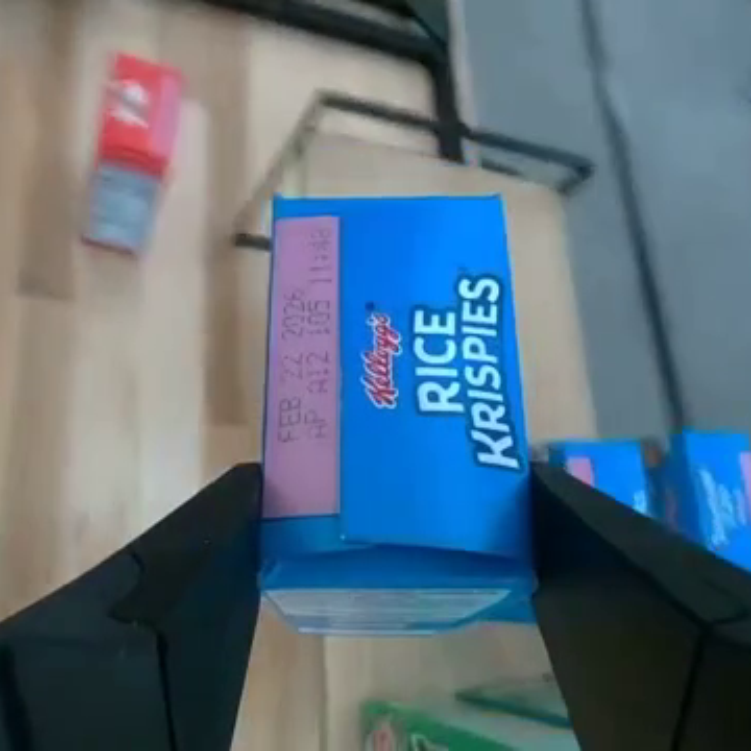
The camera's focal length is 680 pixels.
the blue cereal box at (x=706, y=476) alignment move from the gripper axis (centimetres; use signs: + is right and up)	(+15.6, -8.6)
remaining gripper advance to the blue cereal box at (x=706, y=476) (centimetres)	16.4
